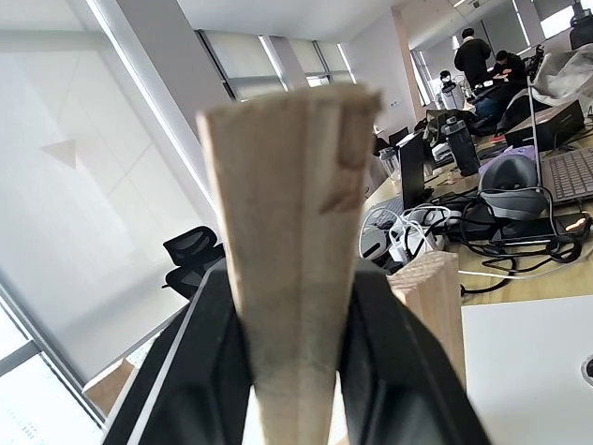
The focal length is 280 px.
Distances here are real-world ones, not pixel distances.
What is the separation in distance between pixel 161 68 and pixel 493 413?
2.033 m

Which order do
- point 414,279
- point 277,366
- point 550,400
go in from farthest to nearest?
point 550,400, point 414,279, point 277,366

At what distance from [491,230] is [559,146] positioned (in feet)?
1.834

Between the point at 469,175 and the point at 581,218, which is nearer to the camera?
the point at 581,218

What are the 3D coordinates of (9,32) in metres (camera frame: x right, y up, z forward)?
(-1.504, 0.999, 1.488)

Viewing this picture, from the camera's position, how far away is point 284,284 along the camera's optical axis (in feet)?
0.209

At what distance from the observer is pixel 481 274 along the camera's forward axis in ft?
1.619

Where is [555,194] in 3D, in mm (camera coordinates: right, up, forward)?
(550, 59, 603)

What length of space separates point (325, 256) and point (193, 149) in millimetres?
1920

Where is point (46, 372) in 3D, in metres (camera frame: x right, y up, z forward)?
(-1.143, -0.685, 1.251)

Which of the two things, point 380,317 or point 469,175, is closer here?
point 380,317

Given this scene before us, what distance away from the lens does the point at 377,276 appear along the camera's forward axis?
7.7cm

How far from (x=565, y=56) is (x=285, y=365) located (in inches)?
69.80

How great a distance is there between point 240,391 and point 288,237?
0.042 metres

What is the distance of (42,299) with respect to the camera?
1.306m

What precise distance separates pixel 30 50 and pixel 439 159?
7.254 feet

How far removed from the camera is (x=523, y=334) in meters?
0.340

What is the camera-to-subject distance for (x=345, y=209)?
5.7 centimetres

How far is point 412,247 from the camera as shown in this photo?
56.9cm

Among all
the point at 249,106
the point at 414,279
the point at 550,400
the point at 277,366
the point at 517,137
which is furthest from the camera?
the point at 517,137

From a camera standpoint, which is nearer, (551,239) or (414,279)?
(414,279)

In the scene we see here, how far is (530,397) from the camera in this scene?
27.1cm

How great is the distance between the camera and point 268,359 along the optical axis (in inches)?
2.85
